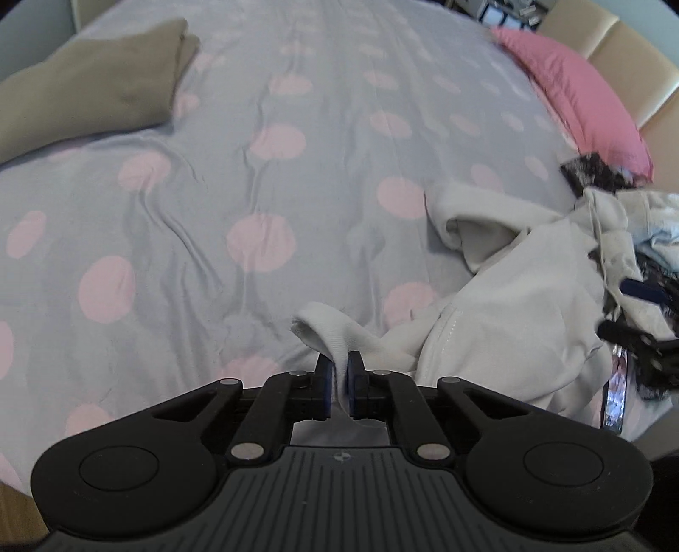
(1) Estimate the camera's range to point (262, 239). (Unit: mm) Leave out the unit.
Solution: 315
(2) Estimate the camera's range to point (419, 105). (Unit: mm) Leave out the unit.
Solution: 507
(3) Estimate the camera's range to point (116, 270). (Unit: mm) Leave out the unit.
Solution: 262
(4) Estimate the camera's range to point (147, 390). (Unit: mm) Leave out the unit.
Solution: 230
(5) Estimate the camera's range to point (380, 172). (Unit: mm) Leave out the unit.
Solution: 397
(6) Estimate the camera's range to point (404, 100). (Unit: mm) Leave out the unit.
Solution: 501
